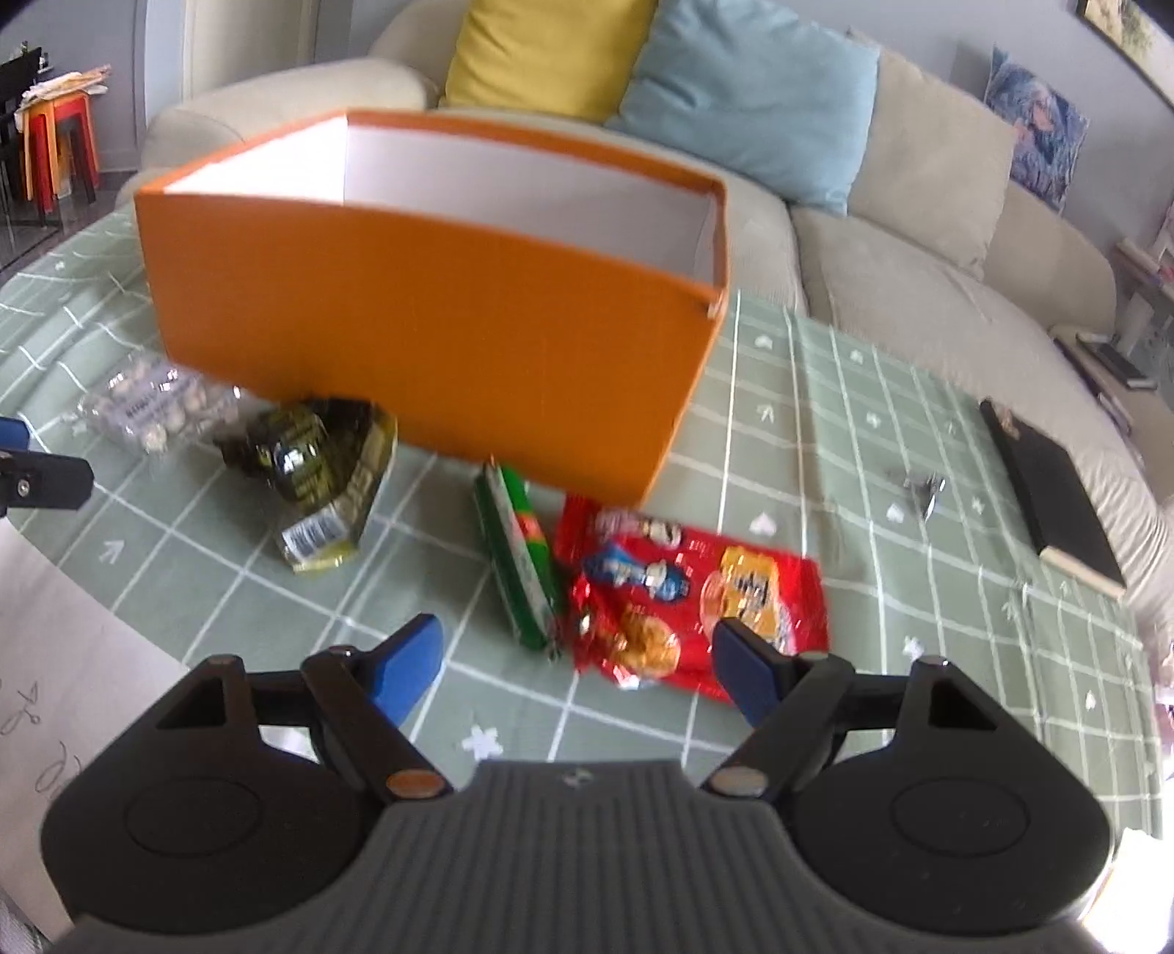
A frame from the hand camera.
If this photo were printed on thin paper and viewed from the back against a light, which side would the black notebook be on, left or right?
Left
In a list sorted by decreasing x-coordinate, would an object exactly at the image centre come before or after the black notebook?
After
